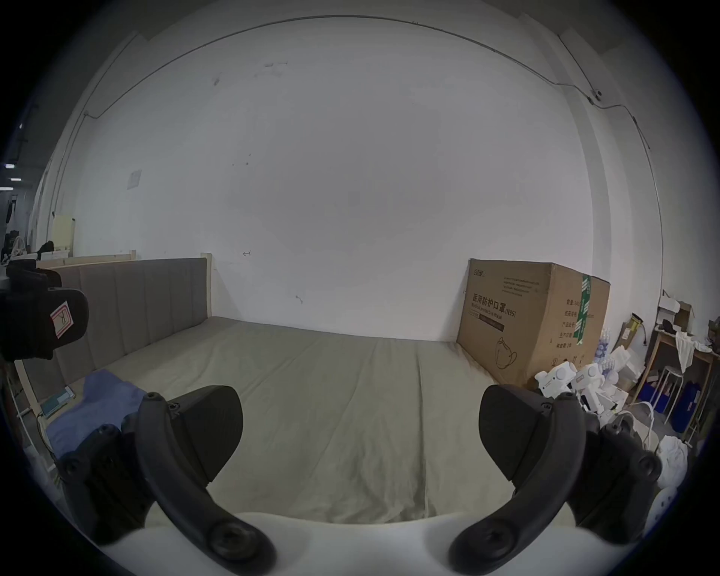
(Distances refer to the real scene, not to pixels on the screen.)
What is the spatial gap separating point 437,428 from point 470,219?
104.8cm

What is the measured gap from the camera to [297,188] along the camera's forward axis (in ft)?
3.402

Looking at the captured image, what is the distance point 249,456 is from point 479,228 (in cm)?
136.3

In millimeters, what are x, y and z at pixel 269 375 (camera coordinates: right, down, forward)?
(-298, 289, 626)

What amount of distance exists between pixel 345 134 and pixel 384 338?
1.163 m

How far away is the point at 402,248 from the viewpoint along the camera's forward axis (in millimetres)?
1086

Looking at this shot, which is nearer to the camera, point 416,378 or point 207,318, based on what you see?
point 416,378

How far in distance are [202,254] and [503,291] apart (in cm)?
160.5

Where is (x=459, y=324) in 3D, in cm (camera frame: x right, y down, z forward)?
(58.7, 21.4, 115.1)

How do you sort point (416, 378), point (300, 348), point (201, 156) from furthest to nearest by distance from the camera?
point (201, 156) > point (300, 348) > point (416, 378)

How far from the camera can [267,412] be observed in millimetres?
456

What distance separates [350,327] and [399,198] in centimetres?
73.9

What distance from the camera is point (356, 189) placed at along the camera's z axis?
41.00 inches

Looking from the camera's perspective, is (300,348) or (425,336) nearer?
(300,348)

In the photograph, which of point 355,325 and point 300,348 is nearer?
point 300,348

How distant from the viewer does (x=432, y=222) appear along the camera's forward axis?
41.91 inches

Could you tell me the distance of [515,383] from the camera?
599mm

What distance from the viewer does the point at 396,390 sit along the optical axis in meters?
0.638

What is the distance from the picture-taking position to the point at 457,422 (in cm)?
47.5

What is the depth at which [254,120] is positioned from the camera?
962 millimetres

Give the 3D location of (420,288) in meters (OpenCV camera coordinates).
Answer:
(0.330, 0.002, 1.118)

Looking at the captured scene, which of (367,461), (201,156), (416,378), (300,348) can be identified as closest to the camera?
(367,461)

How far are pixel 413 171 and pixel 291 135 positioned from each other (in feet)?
2.394
